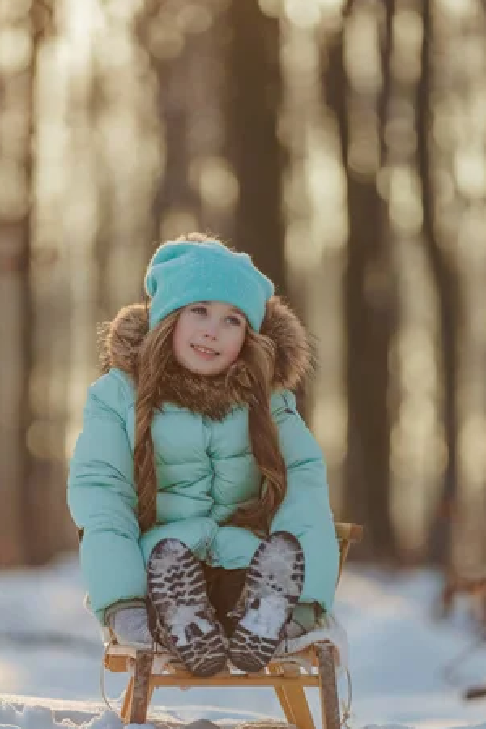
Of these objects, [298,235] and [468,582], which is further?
[298,235]

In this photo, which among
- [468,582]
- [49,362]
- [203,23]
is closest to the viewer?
[468,582]

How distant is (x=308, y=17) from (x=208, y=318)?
12291 millimetres

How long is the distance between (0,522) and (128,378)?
14.7 m

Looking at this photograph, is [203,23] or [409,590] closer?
[409,590]

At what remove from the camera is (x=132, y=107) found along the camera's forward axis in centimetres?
1788

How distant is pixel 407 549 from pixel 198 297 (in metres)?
12.6

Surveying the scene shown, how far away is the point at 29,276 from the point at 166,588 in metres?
13.8

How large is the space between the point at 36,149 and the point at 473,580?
422 inches

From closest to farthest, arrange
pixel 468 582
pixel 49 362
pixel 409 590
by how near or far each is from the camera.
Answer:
1. pixel 468 582
2. pixel 409 590
3. pixel 49 362

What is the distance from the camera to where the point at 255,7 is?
15.4 m

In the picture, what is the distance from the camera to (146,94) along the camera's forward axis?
17.7 m

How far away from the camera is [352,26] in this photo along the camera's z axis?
53.0 feet

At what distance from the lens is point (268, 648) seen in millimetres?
3908

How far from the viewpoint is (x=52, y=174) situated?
715 inches

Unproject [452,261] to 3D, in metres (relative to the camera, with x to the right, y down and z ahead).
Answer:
(2.43, -1.19, 16.40)

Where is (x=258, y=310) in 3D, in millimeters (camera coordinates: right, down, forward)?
(49, -172, 4494)

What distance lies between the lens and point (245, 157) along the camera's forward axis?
1539cm

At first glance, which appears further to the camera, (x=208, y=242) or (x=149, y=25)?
(x=149, y=25)

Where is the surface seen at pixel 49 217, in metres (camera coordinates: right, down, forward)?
(-2.48, -1.88, 18.10)

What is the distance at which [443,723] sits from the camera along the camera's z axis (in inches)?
239

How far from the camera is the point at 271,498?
170 inches

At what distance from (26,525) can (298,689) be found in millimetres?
14238
